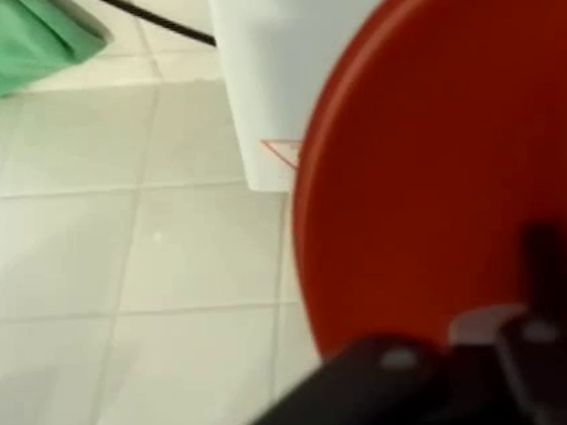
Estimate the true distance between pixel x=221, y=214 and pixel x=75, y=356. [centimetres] 14.2 centimetres
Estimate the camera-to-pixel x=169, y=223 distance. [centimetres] 75.1 centimetres
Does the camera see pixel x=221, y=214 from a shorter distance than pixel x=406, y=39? nope
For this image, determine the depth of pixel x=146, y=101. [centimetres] 84.0 centimetres
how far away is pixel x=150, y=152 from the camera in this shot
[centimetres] 80.3 centimetres
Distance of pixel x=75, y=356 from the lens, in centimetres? 69.2 centimetres
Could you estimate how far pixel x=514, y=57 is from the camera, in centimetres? 15.3 centimetres
